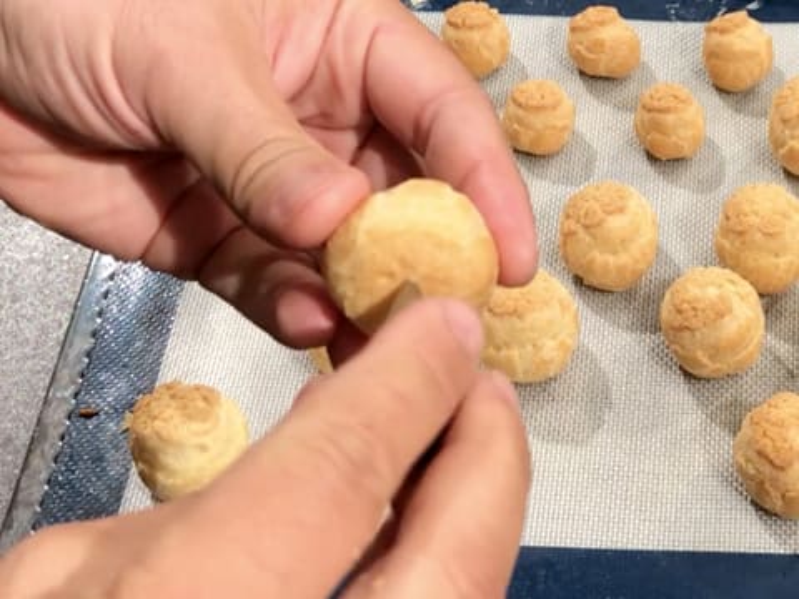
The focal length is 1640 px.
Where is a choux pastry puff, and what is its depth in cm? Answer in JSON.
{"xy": [410, 252], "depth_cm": 37.5}
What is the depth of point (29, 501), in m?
0.530
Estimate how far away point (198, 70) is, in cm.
39.6
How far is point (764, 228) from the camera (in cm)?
54.9
